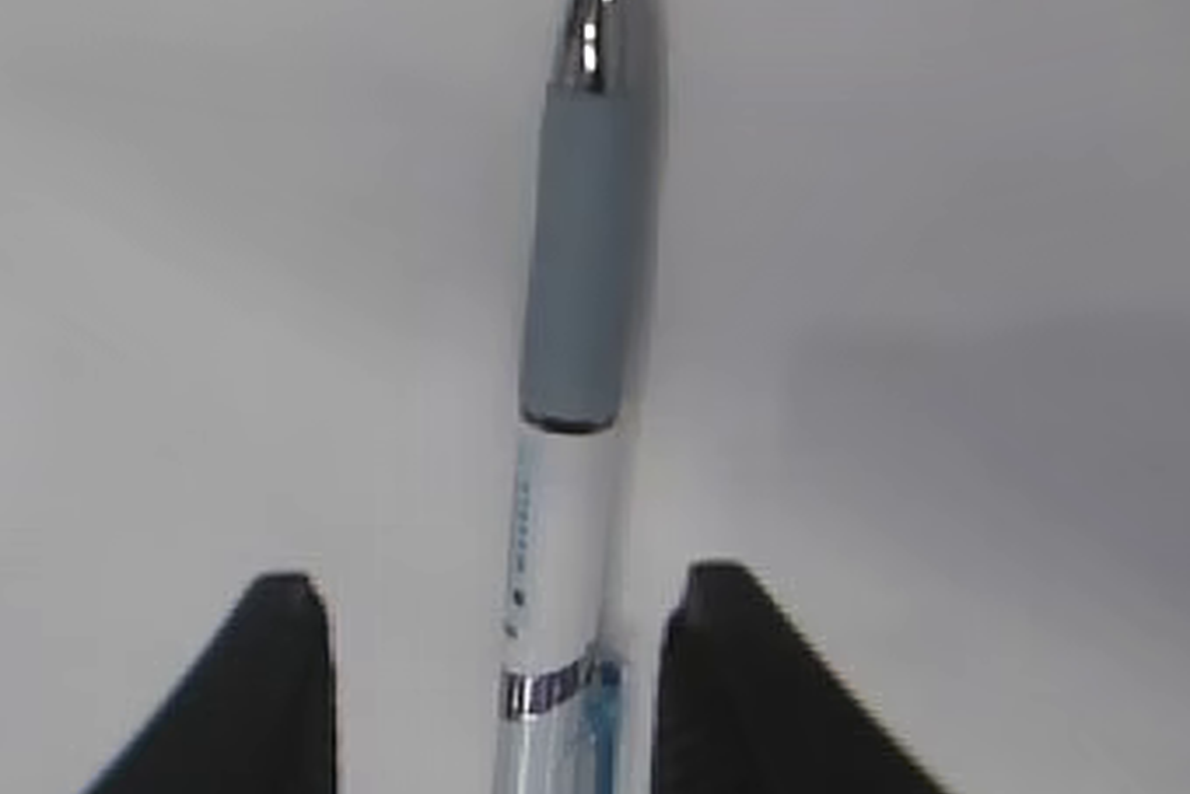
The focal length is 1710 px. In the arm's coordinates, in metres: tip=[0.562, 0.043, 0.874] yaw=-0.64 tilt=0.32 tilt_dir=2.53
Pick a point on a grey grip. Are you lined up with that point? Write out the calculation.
Grey grip: pixel (586, 271)
Going straight down, the gripper lands at: (695, 194)
Gap right in the image ≈ -0.009 m
Gap up in the image ≈ -0.006 m
Image right, in the arm's axes = (cos(yaw), sin(yaw)) = (cos(-0.64), sin(-0.64)) = (0.802, -0.597)
Image up, in the arm's axes = (-sin(yaw), cos(yaw)) = (0.597, 0.802)
Move = gap right × image right + gap up × image up = -0.009 × (0.802, -0.597) + (-0.006) × (0.597, 0.802) = (-0.011, 0.001) m
New position = tip + move = (0.562, 0.043) + (-0.011, 0.001) = (0.551, 0.044) m
Distance to move = √((-0.011)² + 0.001²) = 0.011 m
Lined up (within 0.02 m)? 0.011 < 0.02, so yes
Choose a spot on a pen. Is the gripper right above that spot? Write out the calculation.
Pen: pixel (596, 159)
Going straight down, the gripper lands at: (695, 194)
Gap right in the image ≈ -0.009 m
Gap up in the image ≈ 0.007 m
Image right, in the arm's axes = (cos(yaw), sin(yaw)) = (cos(-0.64), sin(-0.64)) = (0.802, -0.597)
Image up, in the arm's axes = (-sin(yaw), cos(yaw)) = (0.597, 0.802)
Move = gap right × image right + gap up × image up = -0.009 × (0.802, -0.597) + 0.007 × (0.597, 0.802) = (-0.003, 0.011) m
New position = tip + move = (0.562, 0.043) + (-0.003, 0.011) = (0.559, 0.054) m
Distance to move = √((-0.003)² + 0.011²) = 0.011 m
Lined up (within 0.02 m)? 0.011 < 0.02, so yes
